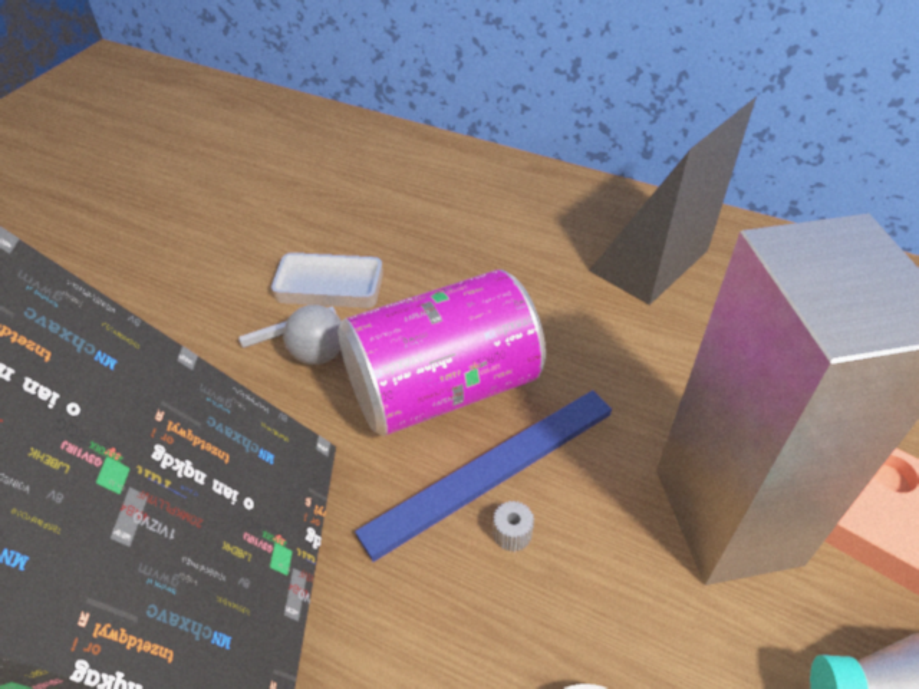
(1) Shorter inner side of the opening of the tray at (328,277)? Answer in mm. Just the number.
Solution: 37
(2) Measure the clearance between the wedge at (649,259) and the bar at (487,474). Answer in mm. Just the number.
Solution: 97
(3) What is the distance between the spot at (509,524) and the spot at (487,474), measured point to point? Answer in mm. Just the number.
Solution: 41
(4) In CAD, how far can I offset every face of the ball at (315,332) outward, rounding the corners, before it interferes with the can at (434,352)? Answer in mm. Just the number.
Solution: 11
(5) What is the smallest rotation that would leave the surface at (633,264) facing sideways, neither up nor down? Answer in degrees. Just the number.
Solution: 0
